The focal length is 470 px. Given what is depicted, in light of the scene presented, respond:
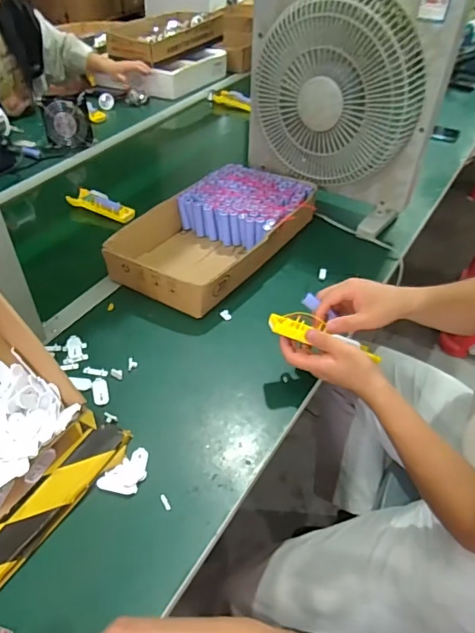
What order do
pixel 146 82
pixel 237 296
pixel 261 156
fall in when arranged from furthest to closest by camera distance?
pixel 146 82
pixel 261 156
pixel 237 296

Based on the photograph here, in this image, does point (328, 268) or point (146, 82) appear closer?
point (328, 268)

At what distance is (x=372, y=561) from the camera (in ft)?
2.131

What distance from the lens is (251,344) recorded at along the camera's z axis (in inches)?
29.53

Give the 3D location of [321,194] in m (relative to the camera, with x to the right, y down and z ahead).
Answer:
(0.169, -0.245, 1.046)

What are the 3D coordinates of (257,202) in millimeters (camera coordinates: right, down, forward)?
(35, -216, 968)

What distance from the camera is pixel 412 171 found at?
0.963 meters

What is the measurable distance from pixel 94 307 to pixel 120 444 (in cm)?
30.6

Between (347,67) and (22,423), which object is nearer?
(22,423)

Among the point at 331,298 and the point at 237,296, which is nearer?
the point at 331,298

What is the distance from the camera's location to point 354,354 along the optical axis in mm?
630

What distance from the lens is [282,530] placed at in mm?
1224

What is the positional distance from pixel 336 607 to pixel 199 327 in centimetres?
46.9

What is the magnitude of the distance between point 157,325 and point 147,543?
0.373 meters

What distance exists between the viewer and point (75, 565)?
462 mm

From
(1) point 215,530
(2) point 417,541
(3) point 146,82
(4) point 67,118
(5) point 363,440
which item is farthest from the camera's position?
(3) point 146,82

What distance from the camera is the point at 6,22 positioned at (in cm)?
149.8

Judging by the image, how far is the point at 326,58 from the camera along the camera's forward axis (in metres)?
0.906

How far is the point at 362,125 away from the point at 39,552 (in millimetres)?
865

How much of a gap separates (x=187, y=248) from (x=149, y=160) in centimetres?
86.6

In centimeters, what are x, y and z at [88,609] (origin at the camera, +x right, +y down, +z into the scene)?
(-15.1, 29.6, 43.2)

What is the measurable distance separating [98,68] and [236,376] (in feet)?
4.486

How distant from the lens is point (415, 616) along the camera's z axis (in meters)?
0.608
